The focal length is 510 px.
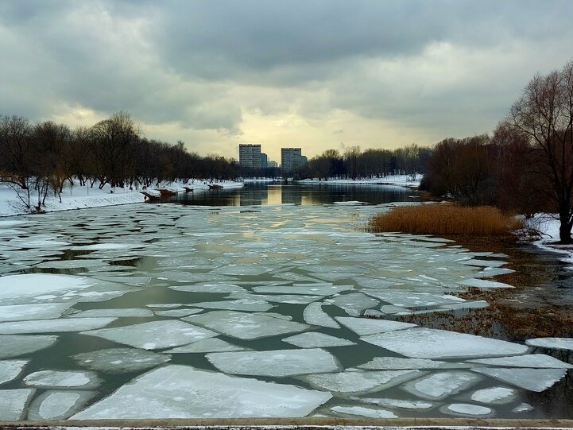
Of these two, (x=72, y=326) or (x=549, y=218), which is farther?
(x=549, y=218)

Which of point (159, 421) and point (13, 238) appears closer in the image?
point (159, 421)

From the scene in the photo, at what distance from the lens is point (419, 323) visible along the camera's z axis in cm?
830

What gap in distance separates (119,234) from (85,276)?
10.2 metres

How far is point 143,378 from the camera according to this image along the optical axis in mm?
5995

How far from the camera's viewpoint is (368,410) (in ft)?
16.4

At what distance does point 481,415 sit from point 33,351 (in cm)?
570

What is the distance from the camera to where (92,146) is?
6328 cm

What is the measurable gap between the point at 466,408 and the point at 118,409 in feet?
11.2

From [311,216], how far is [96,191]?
3665 cm

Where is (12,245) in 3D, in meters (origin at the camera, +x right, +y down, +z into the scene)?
(-9.85, 1.09, 18.76)

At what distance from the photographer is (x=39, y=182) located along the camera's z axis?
39.8 metres

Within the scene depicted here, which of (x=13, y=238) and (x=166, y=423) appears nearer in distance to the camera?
(x=166, y=423)

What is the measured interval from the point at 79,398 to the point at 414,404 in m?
3.47

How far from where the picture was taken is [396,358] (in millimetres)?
6612

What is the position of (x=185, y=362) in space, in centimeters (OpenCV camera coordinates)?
(-128, 188, 656)

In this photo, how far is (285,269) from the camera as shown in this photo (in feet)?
43.5

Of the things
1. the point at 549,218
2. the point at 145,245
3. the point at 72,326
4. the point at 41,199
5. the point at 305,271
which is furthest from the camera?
the point at 41,199

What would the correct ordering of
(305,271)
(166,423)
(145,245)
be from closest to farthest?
(166,423)
(305,271)
(145,245)

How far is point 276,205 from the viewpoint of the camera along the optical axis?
44753mm

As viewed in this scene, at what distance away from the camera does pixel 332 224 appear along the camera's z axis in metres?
26.0

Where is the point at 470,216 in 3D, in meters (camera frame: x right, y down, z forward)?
(8.12, 0.07, 22.48)

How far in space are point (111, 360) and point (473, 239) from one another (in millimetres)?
16508
